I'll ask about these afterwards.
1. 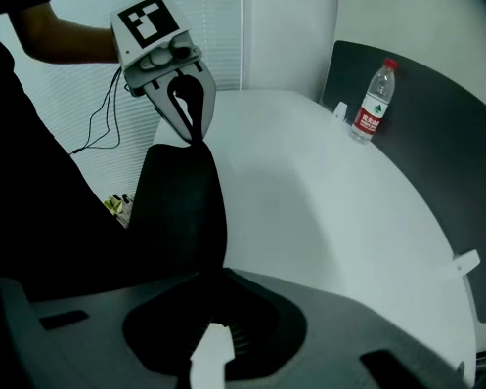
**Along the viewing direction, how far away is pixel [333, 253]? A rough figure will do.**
roughly 16 cm

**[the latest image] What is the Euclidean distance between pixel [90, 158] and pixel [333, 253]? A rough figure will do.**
roughly 117 cm

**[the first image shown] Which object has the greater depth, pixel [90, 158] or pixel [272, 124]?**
pixel [90, 158]

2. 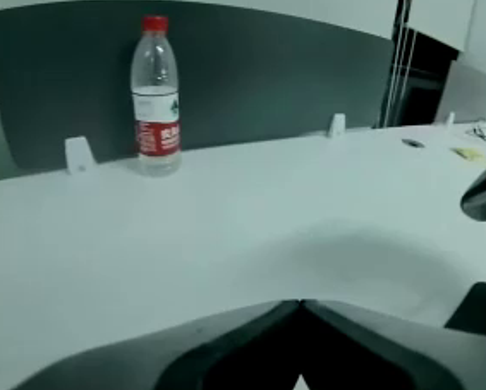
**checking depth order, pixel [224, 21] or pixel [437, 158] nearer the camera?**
pixel [224, 21]

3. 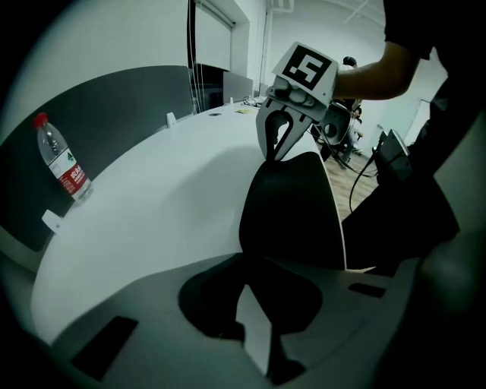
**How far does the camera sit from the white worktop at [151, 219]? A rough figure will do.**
roughly 14 cm

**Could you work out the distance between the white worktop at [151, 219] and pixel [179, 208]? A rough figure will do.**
roughly 5 cm

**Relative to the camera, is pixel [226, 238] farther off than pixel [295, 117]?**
no

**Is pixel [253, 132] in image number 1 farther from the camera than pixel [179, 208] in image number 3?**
yes

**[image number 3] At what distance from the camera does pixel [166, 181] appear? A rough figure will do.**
roughly 19 cm

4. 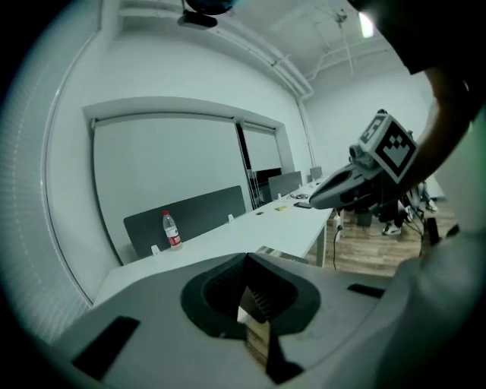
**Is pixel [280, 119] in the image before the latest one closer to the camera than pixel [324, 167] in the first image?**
yes

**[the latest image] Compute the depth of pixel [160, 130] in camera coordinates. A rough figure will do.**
roughly 70 cm

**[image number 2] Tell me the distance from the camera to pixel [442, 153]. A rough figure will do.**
roughly 54 cm

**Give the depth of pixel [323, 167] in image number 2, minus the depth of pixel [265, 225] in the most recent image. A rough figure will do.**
-21 cm

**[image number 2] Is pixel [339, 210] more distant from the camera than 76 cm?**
no

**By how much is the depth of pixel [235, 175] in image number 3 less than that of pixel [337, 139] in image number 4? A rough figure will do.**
177 cm

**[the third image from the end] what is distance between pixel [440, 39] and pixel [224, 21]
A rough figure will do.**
roughly 126 cm

